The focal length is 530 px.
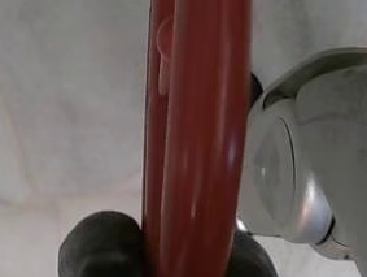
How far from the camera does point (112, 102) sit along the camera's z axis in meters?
0.598

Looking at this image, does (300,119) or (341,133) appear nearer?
(341,133)

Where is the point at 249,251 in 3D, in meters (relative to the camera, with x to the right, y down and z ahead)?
(0.009, 0.016, 0.075)

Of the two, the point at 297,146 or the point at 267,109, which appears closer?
the point at 297,146

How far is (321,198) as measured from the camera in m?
0.262

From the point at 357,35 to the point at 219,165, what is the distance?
58.7 cm

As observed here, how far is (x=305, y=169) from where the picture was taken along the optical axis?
0.267 metres

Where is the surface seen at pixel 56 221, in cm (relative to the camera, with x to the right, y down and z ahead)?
(-15.2, 10.1, 61.4)

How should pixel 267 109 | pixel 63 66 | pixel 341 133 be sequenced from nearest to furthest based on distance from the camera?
pixel 341 133 → pixel 267 109 → pixel 63 66

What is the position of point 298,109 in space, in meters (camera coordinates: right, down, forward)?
(0.056, -0.013, 0.268)

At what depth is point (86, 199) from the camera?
2.009 feet

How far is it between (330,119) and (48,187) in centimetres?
44.0

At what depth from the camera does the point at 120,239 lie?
7.4 cm

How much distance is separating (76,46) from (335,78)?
39.4 cm

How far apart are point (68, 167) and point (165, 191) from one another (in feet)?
1.837

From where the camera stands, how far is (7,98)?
0.589m

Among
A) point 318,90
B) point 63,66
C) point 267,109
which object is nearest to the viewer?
point 318,90

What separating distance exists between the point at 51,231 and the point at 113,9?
0.873 feet

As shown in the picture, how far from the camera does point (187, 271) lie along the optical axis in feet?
0.199

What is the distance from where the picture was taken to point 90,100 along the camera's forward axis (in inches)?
23.47

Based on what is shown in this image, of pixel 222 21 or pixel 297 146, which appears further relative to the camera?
pixel 297 146

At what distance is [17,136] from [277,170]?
385 millimetres

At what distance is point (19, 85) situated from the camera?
58.8cm
